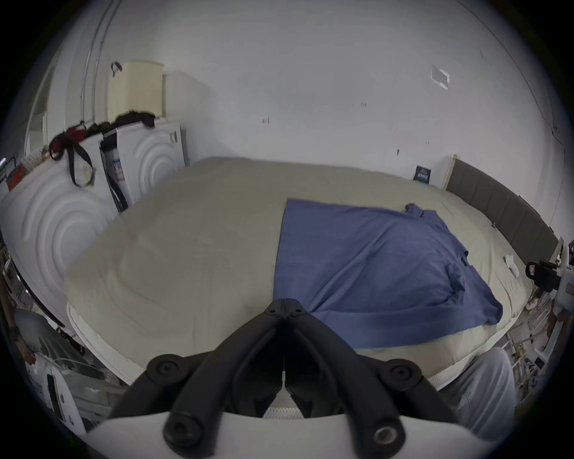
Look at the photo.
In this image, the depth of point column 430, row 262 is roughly 13.4 inches.
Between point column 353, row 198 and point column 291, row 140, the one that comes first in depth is point column 353, row 198.
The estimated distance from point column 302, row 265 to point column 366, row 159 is 42.9 inches.
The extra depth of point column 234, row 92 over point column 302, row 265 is 20.5 inches.
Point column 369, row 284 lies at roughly 11.4 inches from the camera.
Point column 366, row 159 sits 42.1 inches from the camera.
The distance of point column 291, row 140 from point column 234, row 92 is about 20.9 inches.
